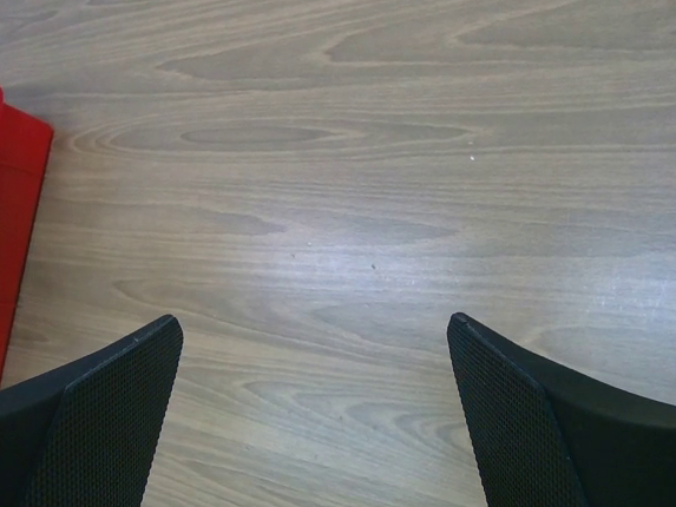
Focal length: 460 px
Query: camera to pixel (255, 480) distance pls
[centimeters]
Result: 35.4 cm
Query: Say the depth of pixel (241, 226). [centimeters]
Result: 39.5 cm
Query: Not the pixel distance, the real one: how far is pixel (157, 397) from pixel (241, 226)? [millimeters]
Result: 277 mm
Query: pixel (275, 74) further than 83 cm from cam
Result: no
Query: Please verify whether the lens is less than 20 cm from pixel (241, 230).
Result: no
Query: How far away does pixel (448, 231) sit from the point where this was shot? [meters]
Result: 0.325 m
